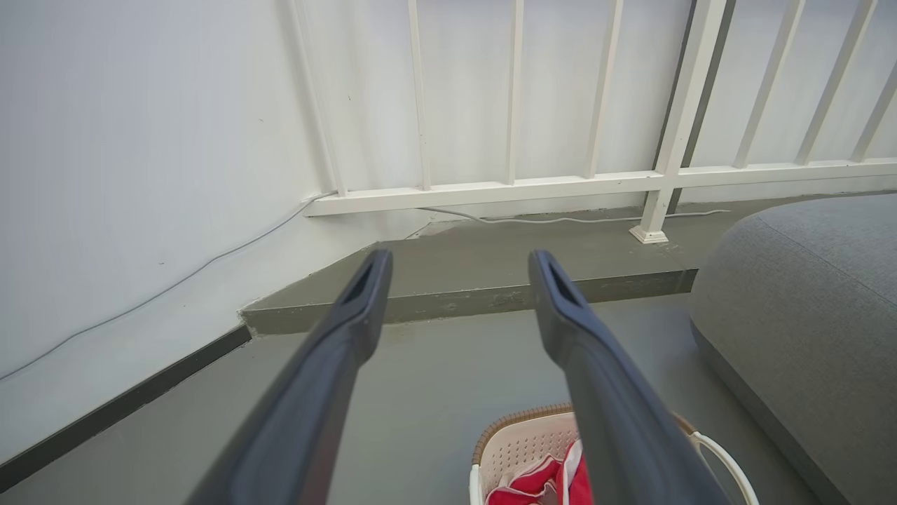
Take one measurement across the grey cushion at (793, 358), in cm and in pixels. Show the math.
Actual span ≈ 37.4 cm
Edge pixels: (793, 204), (793, 463)
Span in pixels = 463 - 204 = 259 px
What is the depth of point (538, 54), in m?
0.88
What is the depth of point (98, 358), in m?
0.55
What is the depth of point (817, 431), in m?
0.39
